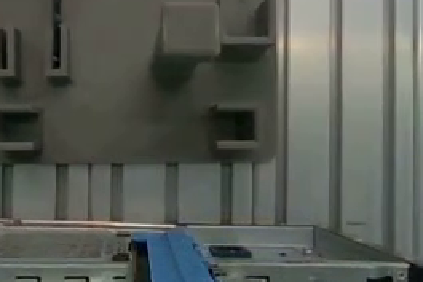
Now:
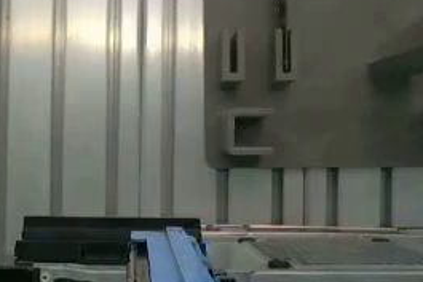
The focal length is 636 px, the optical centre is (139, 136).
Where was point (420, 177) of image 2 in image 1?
[207, 173]
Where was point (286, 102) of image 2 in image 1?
[66, 98]
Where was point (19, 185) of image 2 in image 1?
out of view
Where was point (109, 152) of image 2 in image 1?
out of view
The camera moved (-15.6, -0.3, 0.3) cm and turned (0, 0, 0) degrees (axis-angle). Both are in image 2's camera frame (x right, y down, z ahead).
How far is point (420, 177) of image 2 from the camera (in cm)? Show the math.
Same point in image 1: (207, 173)
Lens distortion: small
Without the rotation = (207, 173) rotated by (0, 0, 0) degrees = (207, 173)
Shift in x = 207 - 420 = -213 px
Pixels from centre = 207 - 139 = 68 px
Depth = (focal length × move right - pixels from centre × move ahead) / shift = (636 × (-15.6) - 68 × 0.3) / (-213) = (-9921.6 - 20.4) / (-213) = -9942 / (-213) = 46.7 cm
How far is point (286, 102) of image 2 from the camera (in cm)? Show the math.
Same point in image 1: (66, 98)
Lens distortion: small
Without the rotation = (66, 98) rotated by (0, 0, 0) degrees = (66, 98)
Shift in x = 66 - 286 = -220 px
Pixels from centre = 66 - 139 = -73 px
Depth = (focal length × move right - pixels from centre × move ahead) / shift = (636 × (-15.6) - (-73) × 0.3) / (-220) = (-9921.6 - (-21.9)) / (-220) = -9899.7 / (-220) = 45.0 cm
